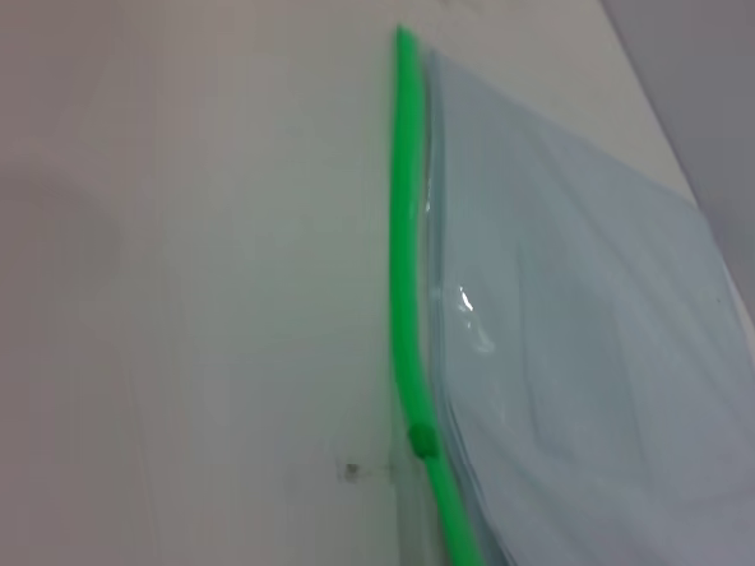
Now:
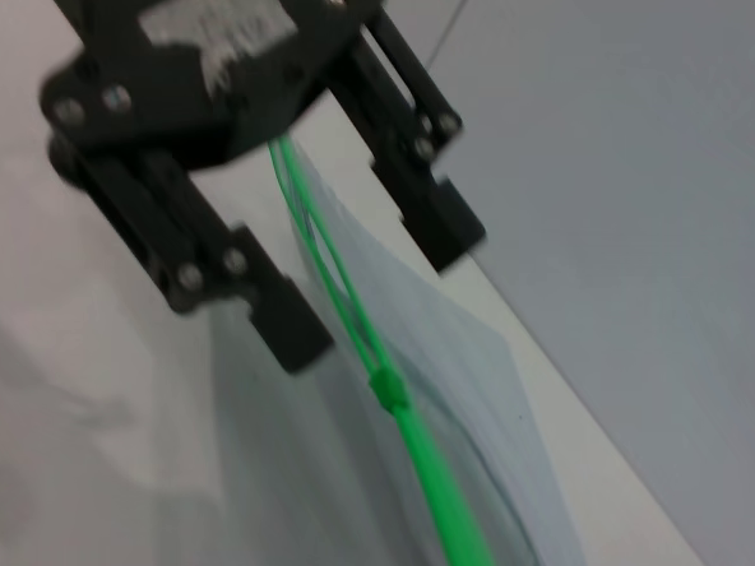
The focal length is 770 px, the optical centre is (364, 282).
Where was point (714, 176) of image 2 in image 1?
out of view
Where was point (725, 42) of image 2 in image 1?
out of view
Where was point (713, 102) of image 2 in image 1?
out of view
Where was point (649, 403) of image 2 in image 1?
out of view
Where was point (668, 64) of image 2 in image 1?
out of view
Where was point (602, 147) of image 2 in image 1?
out of view
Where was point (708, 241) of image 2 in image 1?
out of view
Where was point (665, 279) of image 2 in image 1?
out of view
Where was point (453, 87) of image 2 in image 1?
out of view
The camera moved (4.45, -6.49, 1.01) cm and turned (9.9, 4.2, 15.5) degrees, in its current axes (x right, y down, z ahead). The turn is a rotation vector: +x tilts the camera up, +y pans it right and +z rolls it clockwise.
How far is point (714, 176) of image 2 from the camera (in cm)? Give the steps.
In image 1: out of view, so can't triangulate
Depth ~ 40.0 cm
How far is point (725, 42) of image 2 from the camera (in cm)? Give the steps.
In image 1: out of view, so can't triangulate
Depth ~ 39.0 cm
